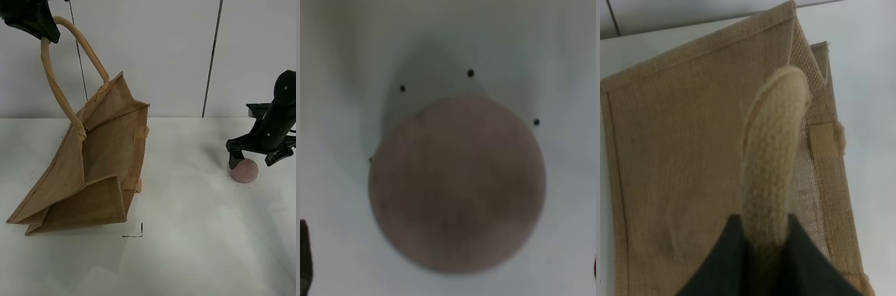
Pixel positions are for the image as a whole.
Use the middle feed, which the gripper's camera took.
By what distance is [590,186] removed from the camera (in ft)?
0.53

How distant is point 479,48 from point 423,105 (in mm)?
38

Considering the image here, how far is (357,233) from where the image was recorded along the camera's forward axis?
0.17 meters

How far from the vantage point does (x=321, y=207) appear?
165mm

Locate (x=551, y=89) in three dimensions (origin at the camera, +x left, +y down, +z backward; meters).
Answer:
(-0.049, -0.028, -0.150)

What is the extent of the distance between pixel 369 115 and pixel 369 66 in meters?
0.02

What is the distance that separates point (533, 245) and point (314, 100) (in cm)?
13.4

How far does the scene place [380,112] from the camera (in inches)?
6.09

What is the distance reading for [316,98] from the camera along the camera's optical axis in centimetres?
15.1

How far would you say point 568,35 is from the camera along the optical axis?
144 millimetres

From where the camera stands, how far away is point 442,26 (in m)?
0.14

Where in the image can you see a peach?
(457, 186)

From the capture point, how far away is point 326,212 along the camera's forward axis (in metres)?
0.17

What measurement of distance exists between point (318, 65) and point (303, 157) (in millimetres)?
47

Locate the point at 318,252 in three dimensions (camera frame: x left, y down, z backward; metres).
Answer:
(0.069, 0.057, -0.171)
